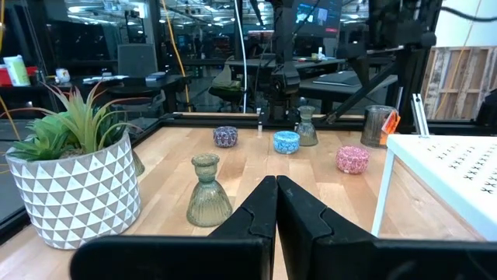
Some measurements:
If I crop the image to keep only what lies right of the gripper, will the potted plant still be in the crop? No.
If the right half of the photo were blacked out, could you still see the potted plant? Yes.
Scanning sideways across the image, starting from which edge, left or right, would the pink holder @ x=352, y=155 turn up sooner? Right.
